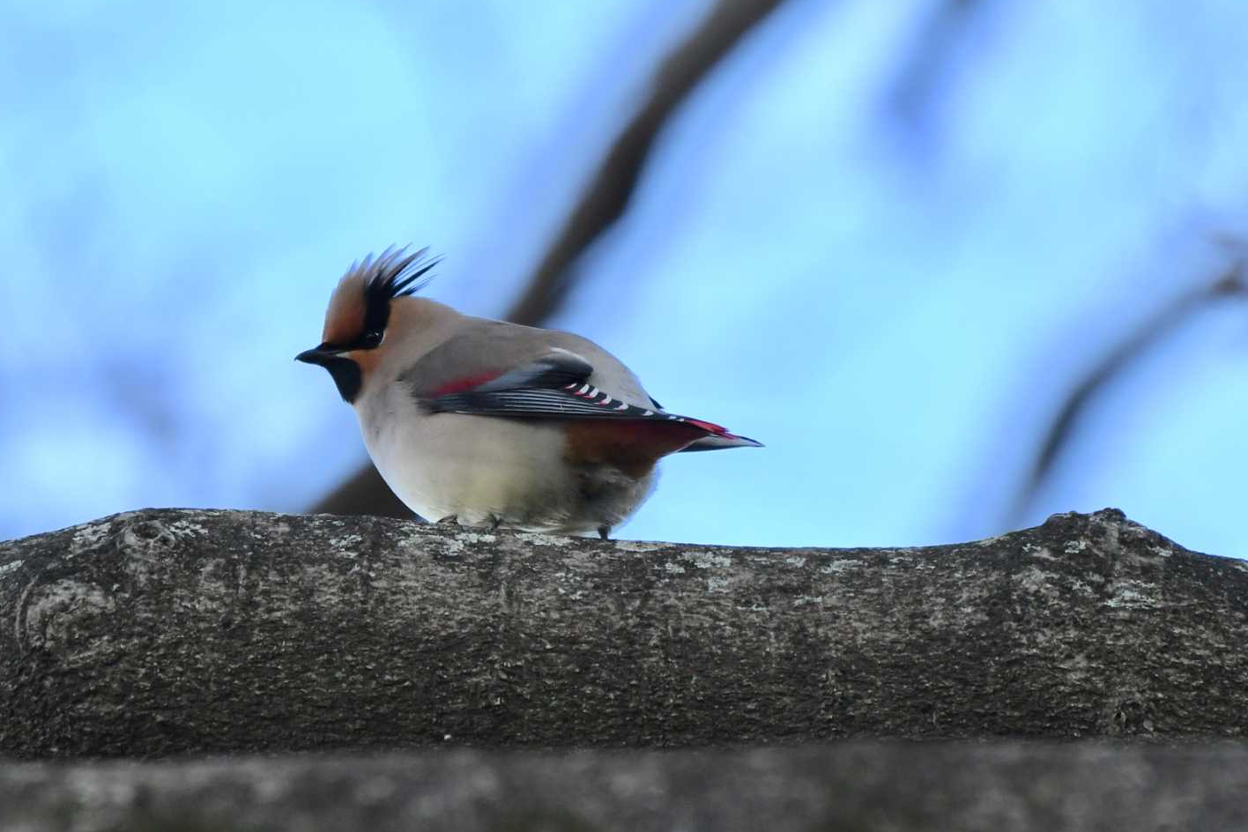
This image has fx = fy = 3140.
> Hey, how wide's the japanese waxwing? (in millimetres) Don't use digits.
seventy-five millimetres
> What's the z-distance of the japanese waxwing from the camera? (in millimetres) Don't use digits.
one thousand ninety-nine millimetres
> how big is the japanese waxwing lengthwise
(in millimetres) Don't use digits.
one hundred sixty millimetres
